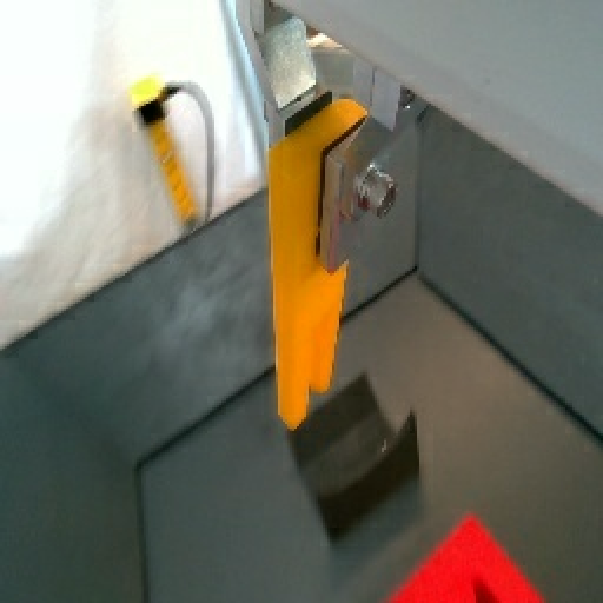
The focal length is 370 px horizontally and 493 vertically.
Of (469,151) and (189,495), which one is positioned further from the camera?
(469,151)

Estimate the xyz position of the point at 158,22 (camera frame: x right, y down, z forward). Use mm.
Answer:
(-211, -330, 569)

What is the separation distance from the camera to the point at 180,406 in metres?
0.551

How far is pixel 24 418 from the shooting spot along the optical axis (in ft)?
1.580

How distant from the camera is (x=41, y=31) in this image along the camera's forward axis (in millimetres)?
494

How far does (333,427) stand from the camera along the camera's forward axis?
46.6 centimetres

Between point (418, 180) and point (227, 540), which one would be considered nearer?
point (227, 540)

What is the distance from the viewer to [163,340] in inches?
22.12

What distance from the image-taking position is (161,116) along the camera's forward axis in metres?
0.558

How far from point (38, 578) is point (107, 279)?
350 millimetres

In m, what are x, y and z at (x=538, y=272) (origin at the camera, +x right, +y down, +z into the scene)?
(0.308, -0.030, 0.462)

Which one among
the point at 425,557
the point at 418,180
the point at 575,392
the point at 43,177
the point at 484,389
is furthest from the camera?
the point at 418,180

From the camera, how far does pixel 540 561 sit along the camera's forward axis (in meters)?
0.338

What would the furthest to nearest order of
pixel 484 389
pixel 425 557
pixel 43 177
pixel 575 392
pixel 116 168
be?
1. pixel 116 168
2. pixel 43 177
3. pixel 484 389
4. pixel 575 392
5. pixel 425 557

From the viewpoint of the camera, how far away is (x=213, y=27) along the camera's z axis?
61.0 centimetres

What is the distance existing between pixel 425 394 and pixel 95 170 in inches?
21.50

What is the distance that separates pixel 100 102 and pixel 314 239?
55.3 centimetres

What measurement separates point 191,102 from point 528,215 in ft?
1.755

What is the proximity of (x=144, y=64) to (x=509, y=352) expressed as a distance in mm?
616

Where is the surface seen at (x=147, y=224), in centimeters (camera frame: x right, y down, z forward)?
(-25.5, -10.3, 63.7)

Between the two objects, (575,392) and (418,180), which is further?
(418,180)

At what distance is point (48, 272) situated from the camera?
567 mm

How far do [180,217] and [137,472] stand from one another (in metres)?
0.315
